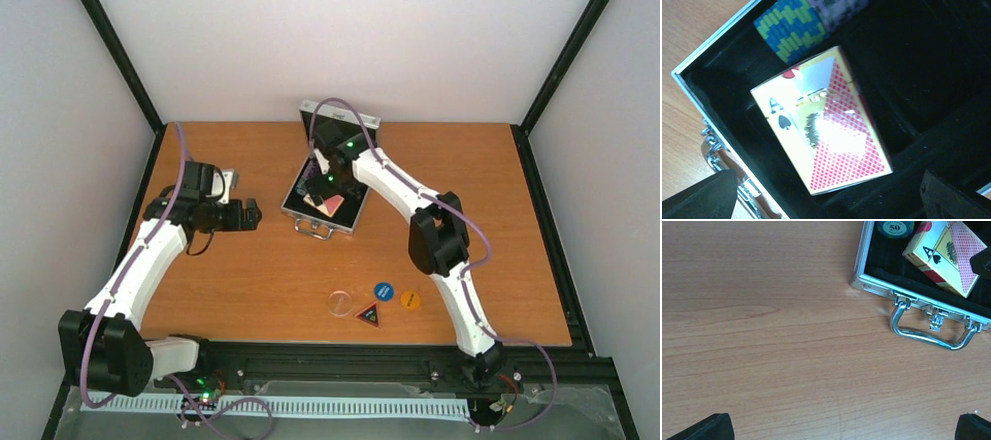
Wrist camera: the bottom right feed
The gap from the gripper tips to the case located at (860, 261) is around 7.5 inches.
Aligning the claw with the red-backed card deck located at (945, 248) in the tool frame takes 4.3 inches to the right and 2.0 inches up.
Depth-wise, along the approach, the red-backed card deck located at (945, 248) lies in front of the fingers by 8.3 inches.
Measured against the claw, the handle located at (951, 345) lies right.
